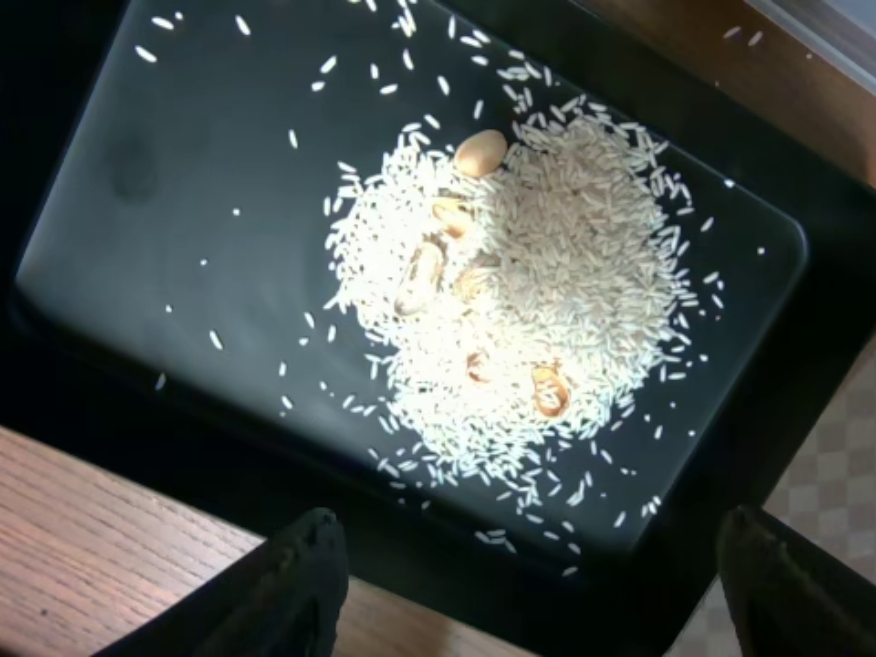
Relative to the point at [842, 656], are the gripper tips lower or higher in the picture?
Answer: higher
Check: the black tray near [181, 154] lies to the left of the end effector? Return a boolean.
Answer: true
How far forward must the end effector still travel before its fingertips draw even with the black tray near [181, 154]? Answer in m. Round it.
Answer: 0.13
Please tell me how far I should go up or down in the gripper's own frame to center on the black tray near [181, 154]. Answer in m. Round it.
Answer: up by 0.04
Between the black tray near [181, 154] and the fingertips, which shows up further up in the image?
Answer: the black tray near [181, 154]
